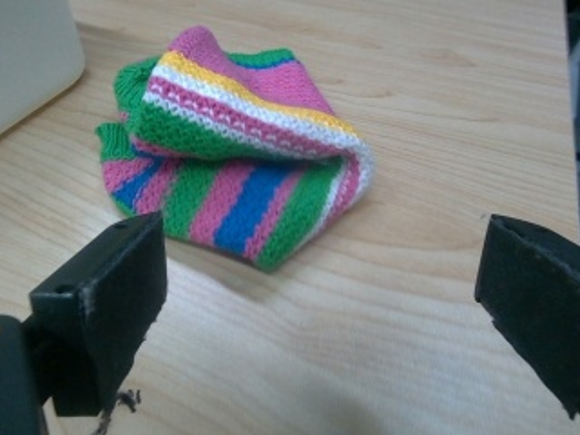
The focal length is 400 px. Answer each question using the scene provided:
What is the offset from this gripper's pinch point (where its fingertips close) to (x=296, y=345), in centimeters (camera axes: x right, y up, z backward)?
(-0.4, -4.0, -3.2)

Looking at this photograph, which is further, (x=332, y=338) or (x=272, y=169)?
(x=272, y=169)

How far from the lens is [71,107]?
0.23 metres

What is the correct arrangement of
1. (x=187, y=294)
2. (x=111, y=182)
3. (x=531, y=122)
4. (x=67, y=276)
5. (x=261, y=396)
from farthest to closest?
(x=531, y=122) > (x=111, y=182) > (x=187, y=294) > (x=261, y=396) > (x=67, y=276)

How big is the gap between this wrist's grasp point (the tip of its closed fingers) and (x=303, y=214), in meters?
0.05

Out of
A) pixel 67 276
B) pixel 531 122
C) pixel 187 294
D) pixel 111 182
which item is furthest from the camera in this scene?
pixel 531 122

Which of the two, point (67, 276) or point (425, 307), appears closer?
point (67, 276)

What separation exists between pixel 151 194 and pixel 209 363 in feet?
0.25

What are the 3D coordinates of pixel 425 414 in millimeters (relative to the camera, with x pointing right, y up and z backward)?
(45, -66, -132)

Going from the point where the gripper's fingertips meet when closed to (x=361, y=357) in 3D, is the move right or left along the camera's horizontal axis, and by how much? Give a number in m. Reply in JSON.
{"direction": "right", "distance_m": 0.019}

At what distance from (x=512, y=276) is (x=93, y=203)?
17.3cm

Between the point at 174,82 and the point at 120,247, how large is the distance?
3.51 inches

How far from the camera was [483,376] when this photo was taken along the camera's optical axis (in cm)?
14.0

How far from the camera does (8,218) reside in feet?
0.58

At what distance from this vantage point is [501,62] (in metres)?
0.29

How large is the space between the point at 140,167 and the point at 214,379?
0.10 metres

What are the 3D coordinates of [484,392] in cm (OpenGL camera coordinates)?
(6.7, -6.1, -13.7)

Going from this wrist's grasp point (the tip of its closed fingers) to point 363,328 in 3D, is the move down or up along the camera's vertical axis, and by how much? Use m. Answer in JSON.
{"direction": "down", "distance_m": 0.036}

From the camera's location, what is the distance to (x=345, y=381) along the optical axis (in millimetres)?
137

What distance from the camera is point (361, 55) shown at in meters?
0.28

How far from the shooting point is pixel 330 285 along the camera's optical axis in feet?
0.53

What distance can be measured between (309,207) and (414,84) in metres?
0.15

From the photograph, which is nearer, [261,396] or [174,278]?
[261,396]

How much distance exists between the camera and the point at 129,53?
0.28 metres

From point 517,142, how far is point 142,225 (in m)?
0.22

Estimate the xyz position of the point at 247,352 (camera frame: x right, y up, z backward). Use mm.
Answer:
(-15, -49, -142)

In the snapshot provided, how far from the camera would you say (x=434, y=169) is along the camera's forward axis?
0.687 ft
